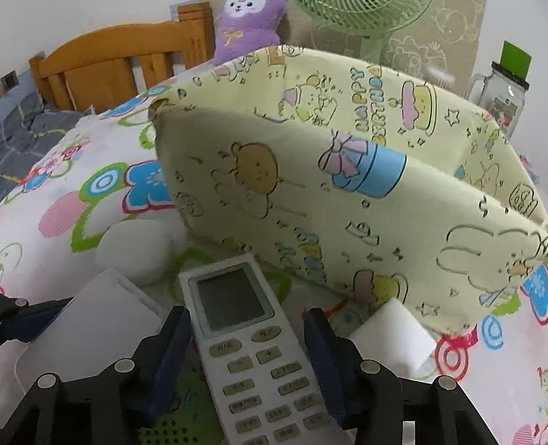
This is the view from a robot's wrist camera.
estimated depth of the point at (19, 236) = 175 mm
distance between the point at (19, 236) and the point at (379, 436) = 302 mm
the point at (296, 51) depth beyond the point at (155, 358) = 125 mm
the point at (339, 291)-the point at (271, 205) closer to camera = The point at (271, 205)
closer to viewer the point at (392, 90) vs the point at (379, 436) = The point at (379, 436)
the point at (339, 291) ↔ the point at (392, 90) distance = 162 mm
